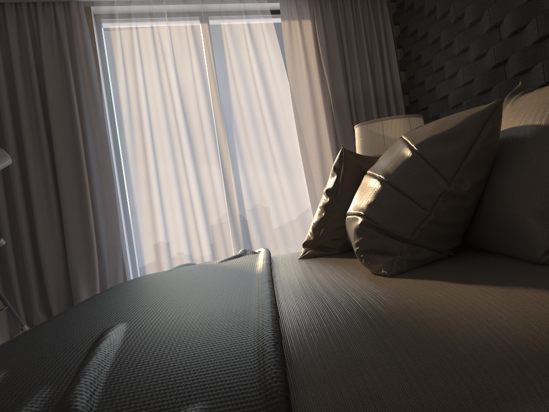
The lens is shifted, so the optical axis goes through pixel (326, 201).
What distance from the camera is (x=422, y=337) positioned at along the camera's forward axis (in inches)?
29.1

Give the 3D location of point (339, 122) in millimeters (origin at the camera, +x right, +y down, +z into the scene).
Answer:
(109, -676, 4024)

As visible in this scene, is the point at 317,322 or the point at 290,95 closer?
the point at 317,322

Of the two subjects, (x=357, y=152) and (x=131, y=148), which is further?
(x=131, y=148)

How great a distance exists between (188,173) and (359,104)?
1544mm

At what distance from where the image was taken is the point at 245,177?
383 centimetres

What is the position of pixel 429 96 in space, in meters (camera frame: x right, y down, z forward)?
(0.78, -0.79, 3.55)

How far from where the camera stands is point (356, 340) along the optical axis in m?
0.76

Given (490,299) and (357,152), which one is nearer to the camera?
(490,299)

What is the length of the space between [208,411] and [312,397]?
135 mm

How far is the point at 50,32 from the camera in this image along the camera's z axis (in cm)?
342

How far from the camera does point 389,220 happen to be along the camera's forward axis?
48.5 inches

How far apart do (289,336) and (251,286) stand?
39 cm

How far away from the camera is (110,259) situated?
11.2 ft

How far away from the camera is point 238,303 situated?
3.29 feet

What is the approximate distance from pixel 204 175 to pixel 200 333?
9.76ft

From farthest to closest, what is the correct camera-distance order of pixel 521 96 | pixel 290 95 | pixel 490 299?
pixel 290 95 > pixel 521 96 > pixel 490 299

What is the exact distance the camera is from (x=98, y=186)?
135 inches

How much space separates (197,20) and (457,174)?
316 centimetres

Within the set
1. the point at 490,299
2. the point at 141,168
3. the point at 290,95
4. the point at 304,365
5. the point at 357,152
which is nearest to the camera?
the point at 304,365

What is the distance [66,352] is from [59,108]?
3062 millimetres

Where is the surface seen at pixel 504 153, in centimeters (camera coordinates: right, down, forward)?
(45, -12, 120)

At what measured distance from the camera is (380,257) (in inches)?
47.1
